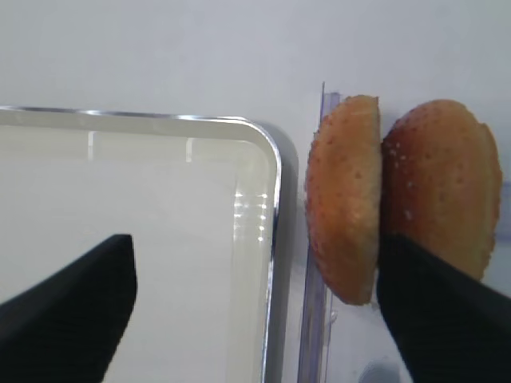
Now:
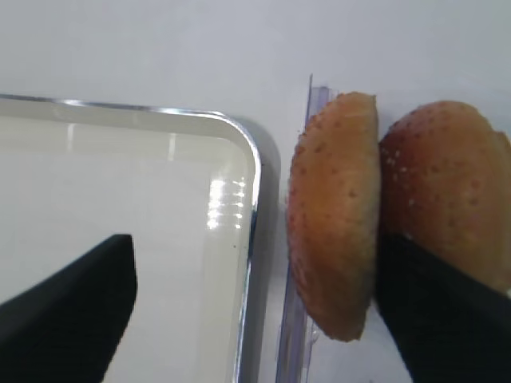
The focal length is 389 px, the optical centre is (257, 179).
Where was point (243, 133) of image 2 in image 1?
[264, 135]
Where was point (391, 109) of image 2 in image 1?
[396, 110]
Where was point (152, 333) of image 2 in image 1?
[187, 317]
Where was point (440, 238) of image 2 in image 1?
[433, 211]
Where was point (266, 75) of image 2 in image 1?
[283, 84]
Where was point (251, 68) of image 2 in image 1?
[269, 78]
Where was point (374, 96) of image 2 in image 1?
[376, 98]
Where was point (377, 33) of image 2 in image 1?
[381, 44]
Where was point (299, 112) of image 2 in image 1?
[314, 116]
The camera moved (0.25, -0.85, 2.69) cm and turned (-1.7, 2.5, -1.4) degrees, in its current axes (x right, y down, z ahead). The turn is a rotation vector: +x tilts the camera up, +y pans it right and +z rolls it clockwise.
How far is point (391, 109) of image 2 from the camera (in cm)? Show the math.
In image 1: (396, 110)
Lens distortion: small
Without the rotation = (396, 110) rotated by (1.7, -2.5, 1.4) degrees = (380, 102)
Shift in x = 380 - 391 = -11 px
Pixels from centre = 380 - 257 = 123 px
Depth = (focal length · move right - pixels from centre · move ahead) / shift = (389 · 0.25 - 123 · 2.69) / (-11) = (97.25 - 330.87) / (-11) = -233.62 / (-11) = 21.2 cm
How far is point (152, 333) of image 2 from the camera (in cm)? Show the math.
In image 1: (187, 317)
Lens distortion: small
Without the rotation = (187, 317) rotated by (1.7, -2.5, 1.4) degrees = (167, 303)
Shift in y = 303 - 333 = -30 px
Pixels from centre = 303 - 179 = 124 px
Depth = (focal length · move down - pixels from centre · move ahead) / shift = (389 · (-0.85) - 124 · 2.69) / (-30) = (-330.65 - 333.56) / (-30) = -664.21 / (-30) = 22.1 cm
